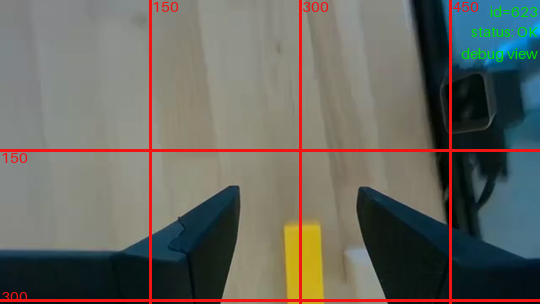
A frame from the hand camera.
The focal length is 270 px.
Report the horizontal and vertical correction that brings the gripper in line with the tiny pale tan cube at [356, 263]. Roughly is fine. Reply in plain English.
Lining up the fingers on the tiny pale tan cube at [356, 263] means moving them 7cm right and 12cm down.
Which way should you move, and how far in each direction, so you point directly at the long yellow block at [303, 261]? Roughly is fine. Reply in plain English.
Lining up the fingers on the long yellow block at [303, 261] means moving them 2cm right and 12cm down.
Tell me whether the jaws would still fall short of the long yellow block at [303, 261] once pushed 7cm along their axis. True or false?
true
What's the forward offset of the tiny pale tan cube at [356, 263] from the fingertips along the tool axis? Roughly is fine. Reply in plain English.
Projected onto the approach axis, the distance from the fingertips to the tiny pale tan cube at [356, 263] comes to 10cm.
